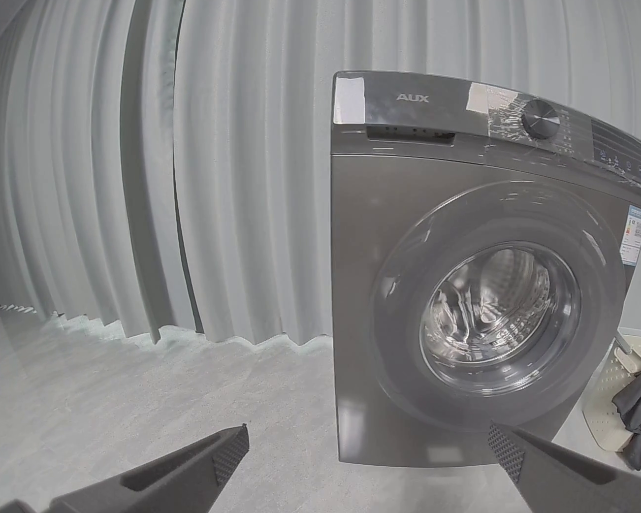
Question: For the log: distance between the spot at (342, 375) and the spot at (438, 372)? (Unit: mm) Return JSON.
Answer: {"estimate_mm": 183}

Question: For the log: distance between the spot at (520, 348) and the spot at (547, 104)? (Unit: mm) Return JSON.
Answer: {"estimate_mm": 471}

Question: For the log: distance between the spot at (513, 81) and the spot at (472, 182)? (Unit: mm) Return JSON.
Answer: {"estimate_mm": 765}

Question: Compared with the spot at (342, 375), is the spot at (273, 181) farther from the camera? Return JSON.
Answer: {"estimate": true}

